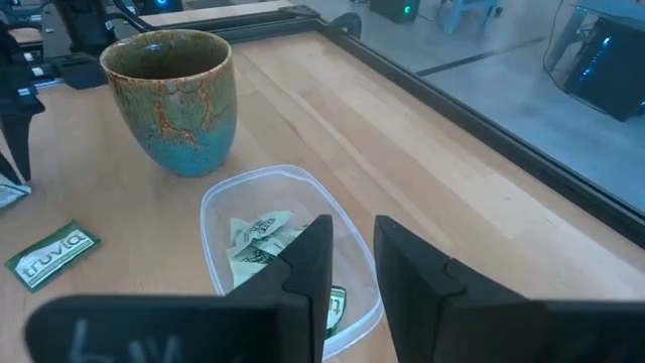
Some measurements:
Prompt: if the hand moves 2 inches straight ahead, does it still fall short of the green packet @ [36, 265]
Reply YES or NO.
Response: YES

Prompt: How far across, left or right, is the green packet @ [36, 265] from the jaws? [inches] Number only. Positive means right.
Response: -8.8

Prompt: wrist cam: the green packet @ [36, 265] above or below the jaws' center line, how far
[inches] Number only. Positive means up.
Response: -3.5

